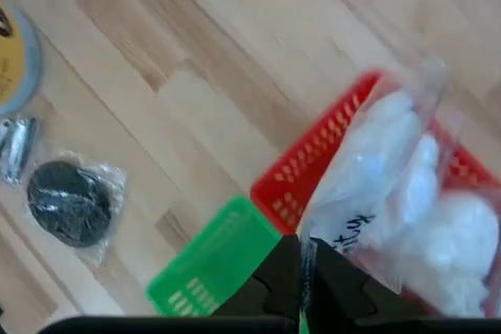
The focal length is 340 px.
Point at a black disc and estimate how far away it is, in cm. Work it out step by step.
Position in the image: (67, 193)
Edges: (32, 175), (107, 229)
Size in the image = sqrt((107 - 32)**2 + (229 - 175)**2) = 92 px
Real size ~ 9.1 cm
Depth = focal length * real size / size in the image = 340 * 9.1 / 92 = 33.6 cm
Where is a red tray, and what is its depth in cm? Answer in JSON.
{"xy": [281, 192], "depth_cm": 23.8}
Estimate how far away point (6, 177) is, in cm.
34.7
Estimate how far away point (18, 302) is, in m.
0.365
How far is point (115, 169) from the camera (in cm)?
31.6
